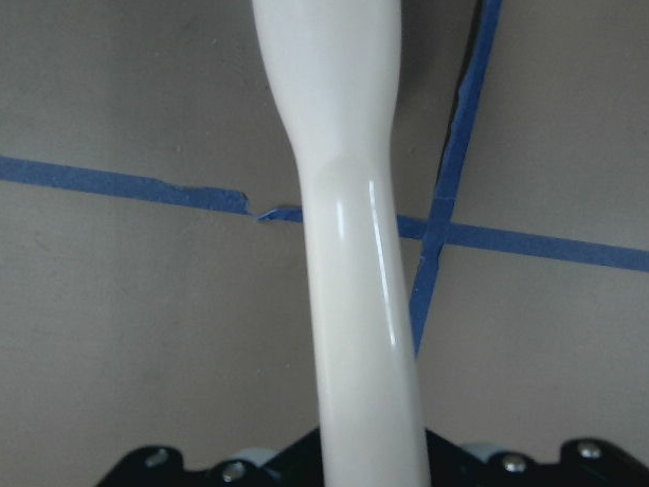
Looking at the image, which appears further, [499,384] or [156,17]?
[499,384]

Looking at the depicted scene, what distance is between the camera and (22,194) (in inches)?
8.06

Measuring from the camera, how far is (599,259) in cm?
22.3

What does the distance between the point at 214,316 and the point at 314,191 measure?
0.317ft

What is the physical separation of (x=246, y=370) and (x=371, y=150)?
0.427ft

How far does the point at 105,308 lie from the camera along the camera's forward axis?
0.22 metres

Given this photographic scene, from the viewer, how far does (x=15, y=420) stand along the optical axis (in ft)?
0.78

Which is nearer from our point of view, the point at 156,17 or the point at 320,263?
the point at 320,263

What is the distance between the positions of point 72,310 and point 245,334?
78 mm

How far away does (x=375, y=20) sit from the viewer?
16.3 cm

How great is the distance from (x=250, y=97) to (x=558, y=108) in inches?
4.93

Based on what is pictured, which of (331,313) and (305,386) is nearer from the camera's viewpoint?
(331,313)

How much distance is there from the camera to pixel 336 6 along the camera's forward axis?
0.16 meters

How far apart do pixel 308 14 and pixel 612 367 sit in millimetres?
216

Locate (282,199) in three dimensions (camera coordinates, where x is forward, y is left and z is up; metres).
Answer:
(0.209, 0.018, 0.019)

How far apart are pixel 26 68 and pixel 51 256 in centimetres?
7.7

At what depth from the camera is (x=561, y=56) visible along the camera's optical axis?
194mm

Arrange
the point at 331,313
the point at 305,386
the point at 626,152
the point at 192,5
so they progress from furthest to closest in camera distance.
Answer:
the point at 305,386
the point at 626,152
the point at 192,5
the point at 331,313

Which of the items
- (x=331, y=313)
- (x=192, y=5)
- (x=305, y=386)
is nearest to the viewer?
(x=331, y=313)

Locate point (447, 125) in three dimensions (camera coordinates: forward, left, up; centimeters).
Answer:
(19.9, -5.0, 4.8)

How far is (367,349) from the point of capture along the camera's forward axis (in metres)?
0.14

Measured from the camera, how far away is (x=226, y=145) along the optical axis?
7.94 inches

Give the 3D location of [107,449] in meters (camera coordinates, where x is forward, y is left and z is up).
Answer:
(0.245, 0.108, -0.103)
